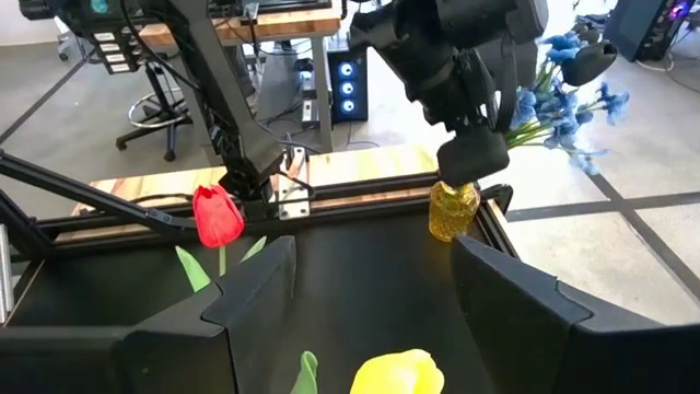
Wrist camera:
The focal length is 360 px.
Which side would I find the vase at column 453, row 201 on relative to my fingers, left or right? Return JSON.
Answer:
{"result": "right"}
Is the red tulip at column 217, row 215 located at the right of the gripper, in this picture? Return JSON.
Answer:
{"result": false}
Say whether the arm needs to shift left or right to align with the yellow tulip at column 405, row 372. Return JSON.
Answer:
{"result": "right"}
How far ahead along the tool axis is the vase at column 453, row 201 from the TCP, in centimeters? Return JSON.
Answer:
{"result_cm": 37.9}
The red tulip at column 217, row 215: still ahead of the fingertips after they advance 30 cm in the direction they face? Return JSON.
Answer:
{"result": false}
